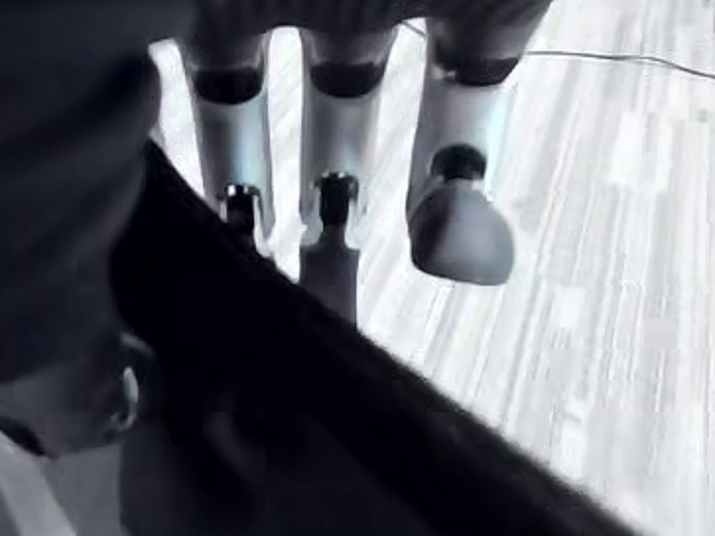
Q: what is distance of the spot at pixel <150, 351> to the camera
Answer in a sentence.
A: Along the camera's viewing axis, the spot at pixel <150, 351> is 9.5 cm out.
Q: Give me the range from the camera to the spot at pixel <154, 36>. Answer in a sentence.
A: From the viewpoint of this photo, the spot at pixel <154, 36> is 6.3 cm away.
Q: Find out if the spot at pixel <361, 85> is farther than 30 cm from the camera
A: nope
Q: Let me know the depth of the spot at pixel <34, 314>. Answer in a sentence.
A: The distance from the camera to the spot at pixel <34, 314> comes out to 6.9 cm.
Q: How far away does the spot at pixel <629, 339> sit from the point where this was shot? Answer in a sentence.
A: Relative to the camera, the spot at pixel <629, 339> sits at a depth of 77.1 cm.
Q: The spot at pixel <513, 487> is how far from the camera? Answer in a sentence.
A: Seen from the camera, the spot at pixel <513, 487> lies at a depth of 7.6 cm.
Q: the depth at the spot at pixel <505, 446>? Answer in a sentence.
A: The picture puts the spot at pixel <505, 446> at a depth of 8.2 cm.
